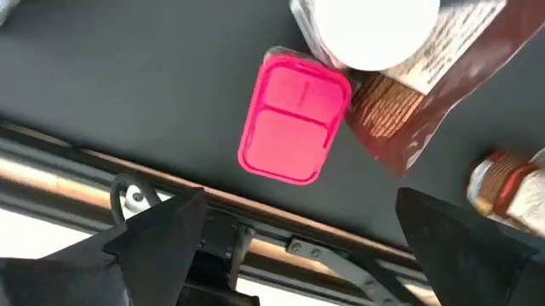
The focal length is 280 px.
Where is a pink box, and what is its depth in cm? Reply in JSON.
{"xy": [301, 96], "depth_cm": 13.9}
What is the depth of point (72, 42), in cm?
19.9
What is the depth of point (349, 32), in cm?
10.8
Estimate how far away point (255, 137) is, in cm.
14.7
